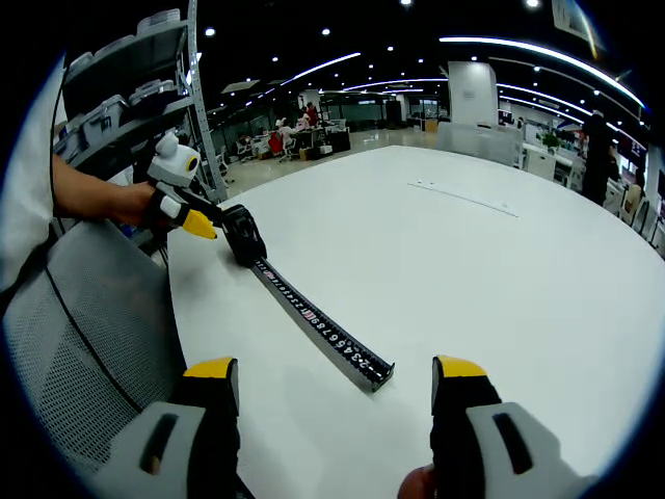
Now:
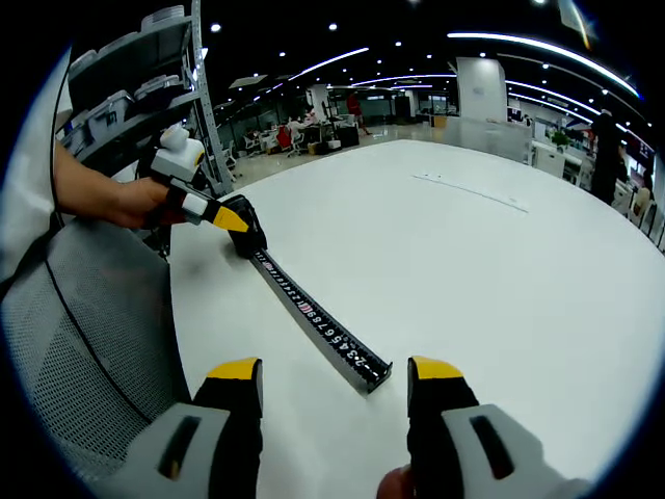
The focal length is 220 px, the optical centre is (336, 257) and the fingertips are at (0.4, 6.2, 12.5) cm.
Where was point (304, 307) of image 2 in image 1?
[308, 314]
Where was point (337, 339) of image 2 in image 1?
[341, 343]
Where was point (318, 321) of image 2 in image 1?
[322, 327]
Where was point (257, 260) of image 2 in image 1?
[257, 269]
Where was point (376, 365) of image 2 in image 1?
[379, 366]
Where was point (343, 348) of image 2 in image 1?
[347, 352]
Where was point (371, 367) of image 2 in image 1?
[375, 369]
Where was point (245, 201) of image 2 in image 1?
[245, 210]
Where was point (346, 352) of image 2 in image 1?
[350, 356]
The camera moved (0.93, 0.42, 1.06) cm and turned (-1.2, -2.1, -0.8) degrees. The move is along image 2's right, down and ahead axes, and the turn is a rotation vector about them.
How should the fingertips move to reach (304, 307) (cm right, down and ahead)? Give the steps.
Same point in image 1: (308, 314)
Lens distortion: too large to triangulate
Depth ≈ 21.0 cm
Right of the camera = (x - centre x) × depth / focal length = (304 - 336) × 21.0 / 220 = -3.1 cm
Down from the camera = (y - centre y) × depth / focal length = (307 - 257) × 21.0 / 220 = 4.8 cm
Offset = (right, down, depth) - fingertips = (-3.1, 4.8, 21.0) - (0.4, 6.2, 12.5) = (-3.5, -1.4, 8.5) cm
Between the fingers? no
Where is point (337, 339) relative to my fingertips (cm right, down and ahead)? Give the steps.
Same point in image 1: (341, 343)
Lens distortion: small
Without the rotation = (341, 343) rotated by (1.2, 2.1, 0.8) degrees = (348, 338)
Parallax in x = 348 - 337 = 11 px
Pixels from centre = 348 - 336 = 12 px
Depth = (focal length × move right - pixels from centre × move ahead) / parallax = (220 × 0.93 - 12 × 1.06) / 11 = (204.6 - 12.72) / 11 = 191.88 / 11 = 17.4 cm
Right of the camera ≈ 0.1 cm
Down from the camera ≈ 6.8 cm
Offset = (right, down, depth) - fingertips = (0.1, 6.8, 17.4) - (0.4, 6.2, 12.5) = (-0.3, 0.6, 4.9) cm
Between the fingers? no
